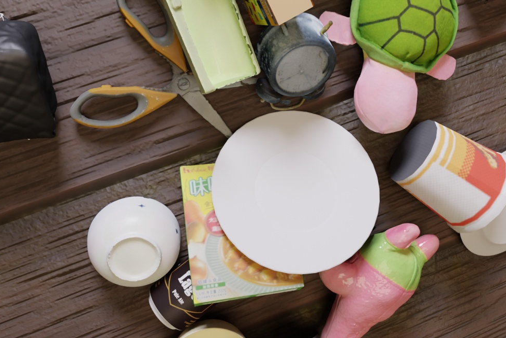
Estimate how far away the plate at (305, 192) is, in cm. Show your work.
Edge pixels: (211, 192), (380, 192)
Physical size ~ 20.8 cm
Size in pixels = 380 - 211 = 169 px
Focal length ~ 470 px
Distance from the camera = focal length * physical size / size in pixels = 470 * 20.8 / 169 = 57.8 cm
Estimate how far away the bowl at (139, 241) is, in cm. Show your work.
Edge pixels: (86, 241), (180, 241)
Physical size ~ 11.5 cm
Size in pixels = 180 - 86 = 94 px
Distance from the camera = focal length * physical size / size in pixels = 470 * 11.5 / 94 = 57.5 cm
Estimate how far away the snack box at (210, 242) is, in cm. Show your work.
Edge pixels: (213, 164), (228, 300)
Physical size ~ 16.9 cm
Size in pixels = sqrt((228 - 213)**2 + (300 - 164)**2) = 137 px
Distance from the camera = focal length * physical size / size in pixels = 470 * 16.9 / 137 = 58.0 cm
